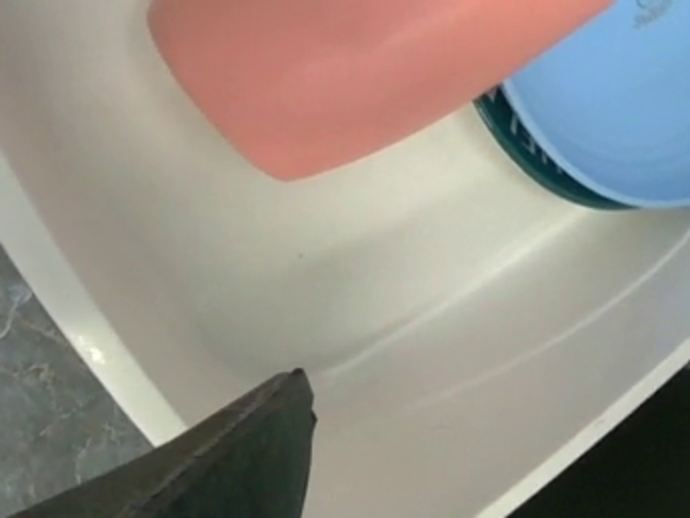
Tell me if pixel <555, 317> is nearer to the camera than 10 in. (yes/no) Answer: no
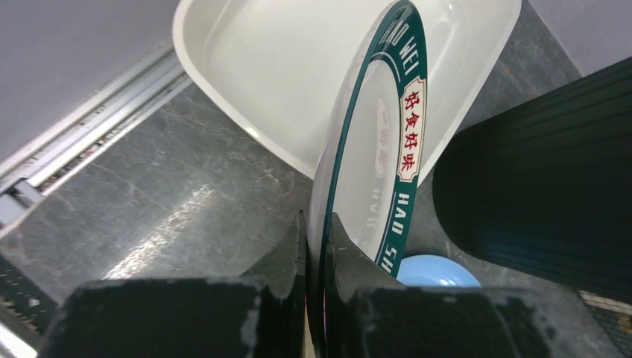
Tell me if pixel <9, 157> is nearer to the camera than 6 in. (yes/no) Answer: no
